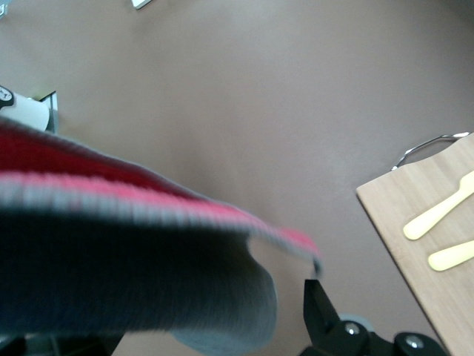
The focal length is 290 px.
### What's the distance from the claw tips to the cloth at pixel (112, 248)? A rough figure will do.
approx. 6 cm

